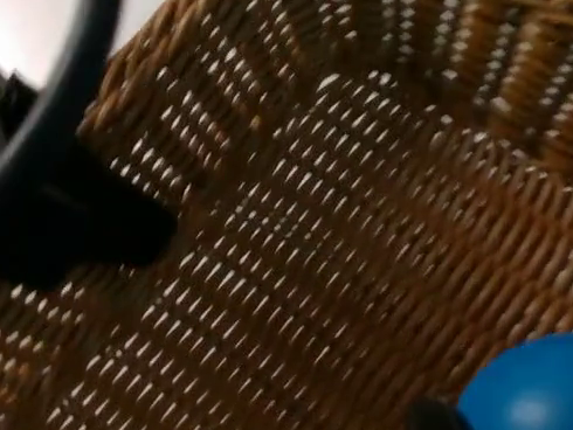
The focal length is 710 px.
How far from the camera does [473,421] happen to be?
4.34 inches

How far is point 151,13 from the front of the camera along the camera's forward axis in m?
0.453

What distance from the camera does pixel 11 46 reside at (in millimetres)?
449

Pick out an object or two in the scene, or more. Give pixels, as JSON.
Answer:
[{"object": "blue ball", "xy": [572, 422]}]

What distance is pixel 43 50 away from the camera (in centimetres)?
44.6
